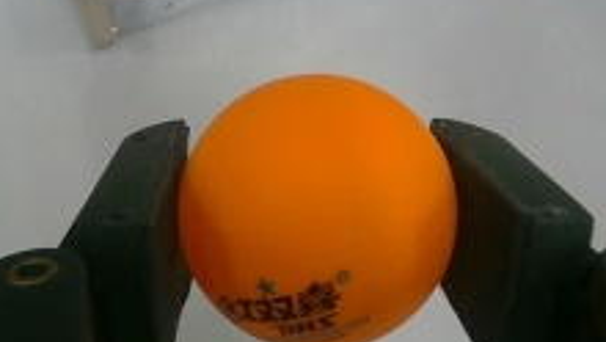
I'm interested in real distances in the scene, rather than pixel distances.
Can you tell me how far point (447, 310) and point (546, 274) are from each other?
0.462 ft

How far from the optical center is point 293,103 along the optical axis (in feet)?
0.30

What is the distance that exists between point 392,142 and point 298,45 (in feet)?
0.51

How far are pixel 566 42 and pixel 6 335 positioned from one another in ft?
0.74

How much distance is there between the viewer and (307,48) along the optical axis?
0.23 metres

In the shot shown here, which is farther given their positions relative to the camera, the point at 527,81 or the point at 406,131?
the point at 527,81

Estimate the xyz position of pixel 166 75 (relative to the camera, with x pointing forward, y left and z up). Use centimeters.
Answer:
(23.5, 5.4, 3.8)

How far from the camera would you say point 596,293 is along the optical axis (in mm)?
75

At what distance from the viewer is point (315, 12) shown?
238 millimetres

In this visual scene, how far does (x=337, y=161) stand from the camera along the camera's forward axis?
0.279ft

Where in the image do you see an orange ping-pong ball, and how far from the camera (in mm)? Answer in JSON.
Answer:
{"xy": [318, 213], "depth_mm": 83}

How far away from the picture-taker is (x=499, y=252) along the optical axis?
0.272 ft

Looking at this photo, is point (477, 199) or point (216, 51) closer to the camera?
point (477, 199)

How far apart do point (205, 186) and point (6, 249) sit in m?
0.17

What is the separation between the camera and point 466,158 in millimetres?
95

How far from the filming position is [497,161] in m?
0.09

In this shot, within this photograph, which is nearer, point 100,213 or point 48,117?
point 100,213

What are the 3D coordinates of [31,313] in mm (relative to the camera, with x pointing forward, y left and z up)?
(65, 31, -16)
